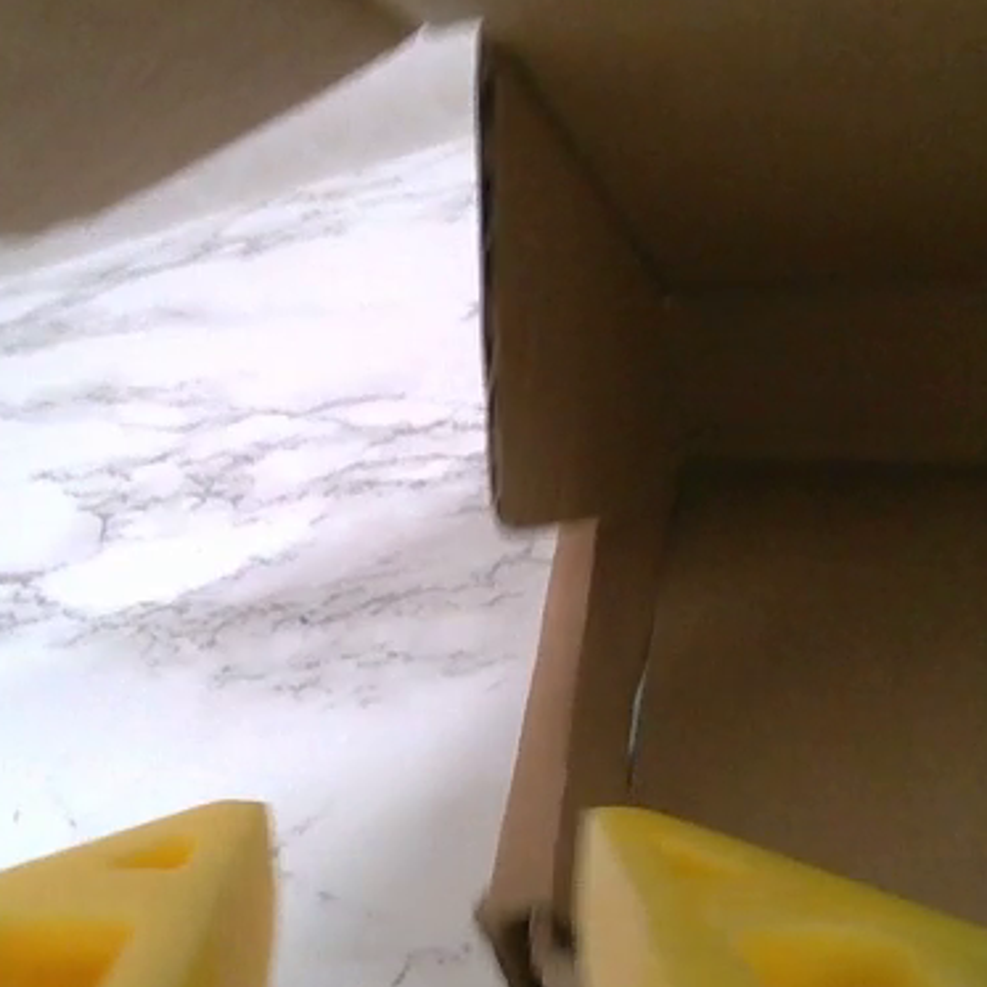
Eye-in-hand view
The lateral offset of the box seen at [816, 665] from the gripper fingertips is 7.4 cm right.
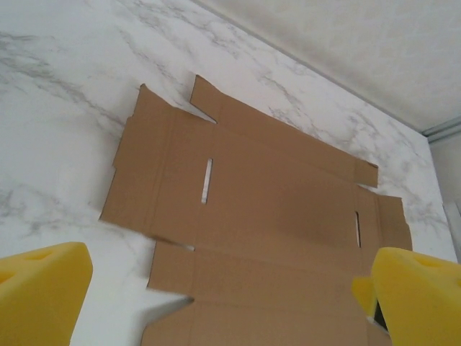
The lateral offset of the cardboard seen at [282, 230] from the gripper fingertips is 6.5 cm right.
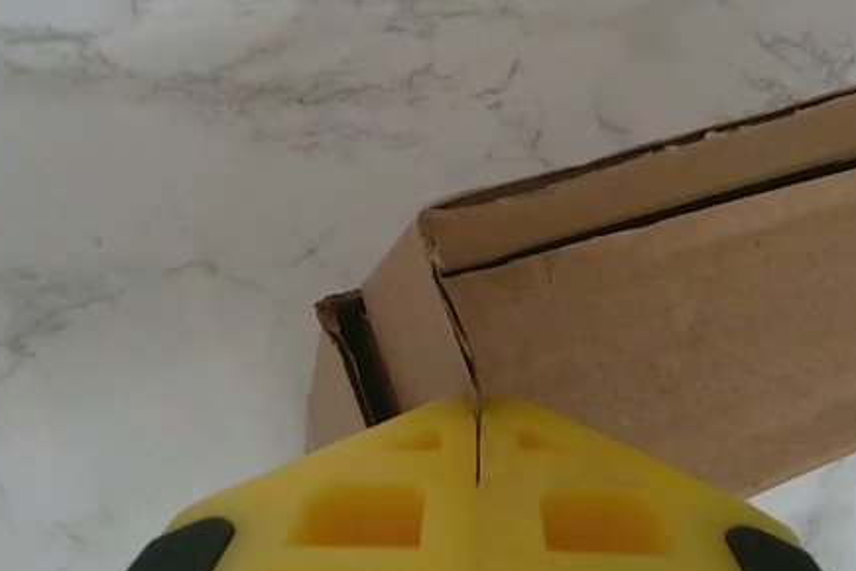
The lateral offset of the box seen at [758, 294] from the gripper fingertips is 4.6 cm right.
